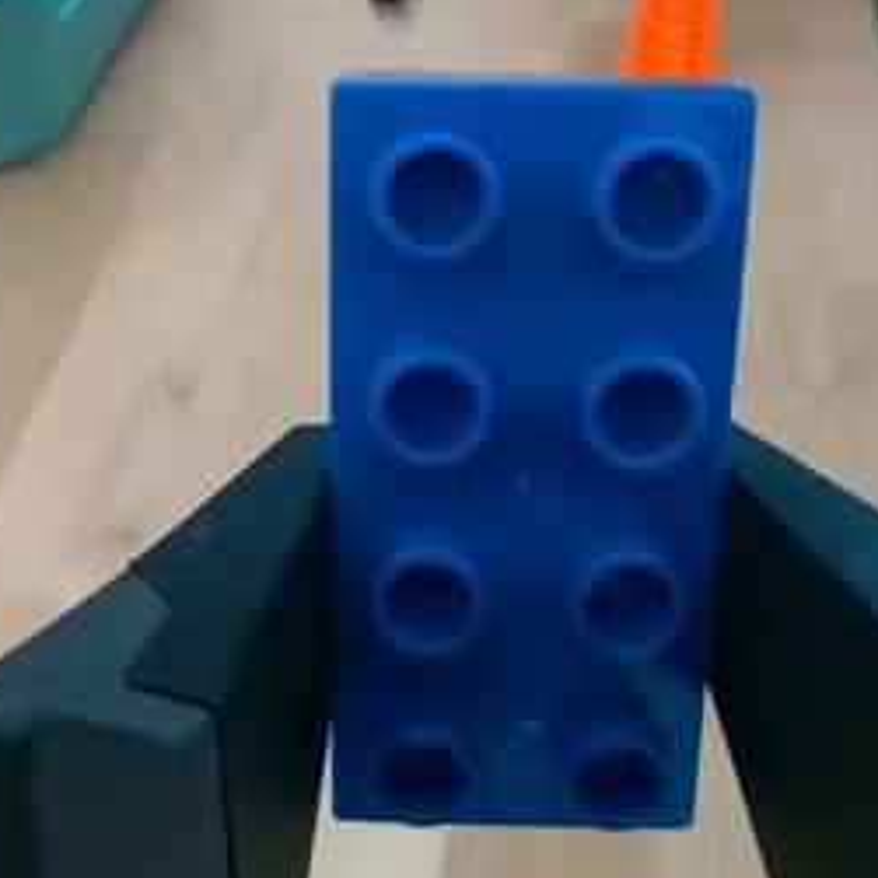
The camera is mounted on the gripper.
Q: Tell me whether the orange block at (680,5) is left or right of the blue block at (540,197) in the image.
A: right
Q: To reach the blue block at (540,197) in this image, which way should the orange block at (680,5) go vertically?
A: down
Q: Is the width of the blue block at (540,197) smaller than 20 mm?
A: no
Q: The orange block at (680,5) doesn't move, so does the blue block at (540,197) have to travel farther from the camera or closer to the camera to get to it?
A: farther
